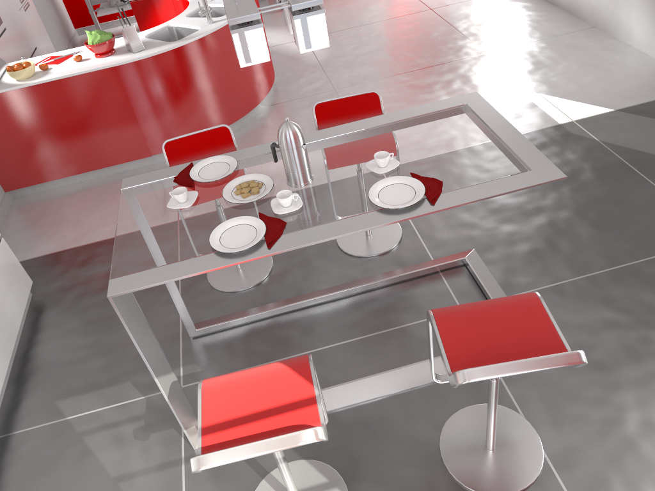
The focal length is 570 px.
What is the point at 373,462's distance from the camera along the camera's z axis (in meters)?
2.41

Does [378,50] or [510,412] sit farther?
[378,50]

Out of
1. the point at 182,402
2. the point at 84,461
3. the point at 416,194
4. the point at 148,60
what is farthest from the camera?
the point at 148,60

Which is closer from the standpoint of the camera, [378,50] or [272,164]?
[272,164]

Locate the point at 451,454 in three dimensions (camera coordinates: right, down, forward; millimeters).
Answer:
(517, 876, 2371)

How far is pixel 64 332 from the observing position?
3326 millimetres

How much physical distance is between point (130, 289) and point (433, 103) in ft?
5.26

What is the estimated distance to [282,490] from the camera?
237cm

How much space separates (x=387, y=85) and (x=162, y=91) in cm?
202

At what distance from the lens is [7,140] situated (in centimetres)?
433

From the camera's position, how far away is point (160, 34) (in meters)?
4.66

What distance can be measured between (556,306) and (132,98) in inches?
132

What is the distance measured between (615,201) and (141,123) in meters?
3.45

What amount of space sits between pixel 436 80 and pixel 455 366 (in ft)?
12.6

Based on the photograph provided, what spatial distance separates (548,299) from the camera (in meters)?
2.95

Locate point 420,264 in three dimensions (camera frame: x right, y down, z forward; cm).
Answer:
(54, 11, 328)

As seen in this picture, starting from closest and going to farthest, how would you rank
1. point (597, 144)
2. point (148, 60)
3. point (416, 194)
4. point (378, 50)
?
point (416, 194) < point (597, 144) < point (148, 60) < point (378, 50)

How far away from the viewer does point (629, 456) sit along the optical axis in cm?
226

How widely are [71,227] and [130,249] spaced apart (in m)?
2.34

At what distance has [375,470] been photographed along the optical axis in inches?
93.7

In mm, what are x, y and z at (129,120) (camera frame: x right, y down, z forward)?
(-1548, -978, 4434)

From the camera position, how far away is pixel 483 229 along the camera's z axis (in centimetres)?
346

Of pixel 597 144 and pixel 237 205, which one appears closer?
pixel 237 205
